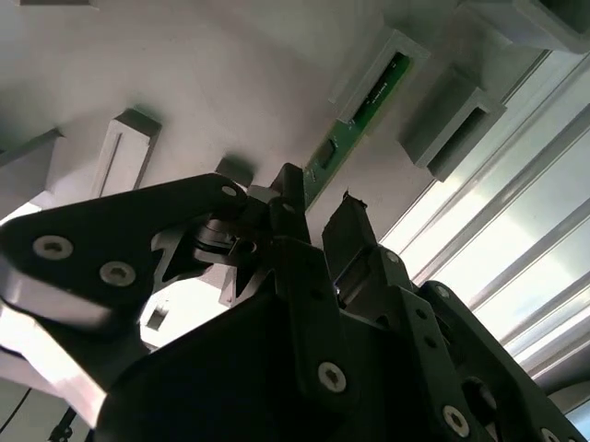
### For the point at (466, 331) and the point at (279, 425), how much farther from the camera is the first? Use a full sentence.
The front-to-back separation from the point at (279, 425) back to the point at (466, 331) is 4.6 centimetres.

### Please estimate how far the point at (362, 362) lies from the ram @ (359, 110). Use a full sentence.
A string stretched from the point at (362, 362) to the ram @ (359, 110) would measure 9.2 centimetres.

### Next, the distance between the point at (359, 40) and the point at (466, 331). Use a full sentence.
The distance from the point at (359, 40) to the point at (466, 331) is 11.1 centimetres.

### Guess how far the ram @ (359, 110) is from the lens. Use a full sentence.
Judging by eye, the ram @ (359, 110) is 13.7 centimetres from the camera.

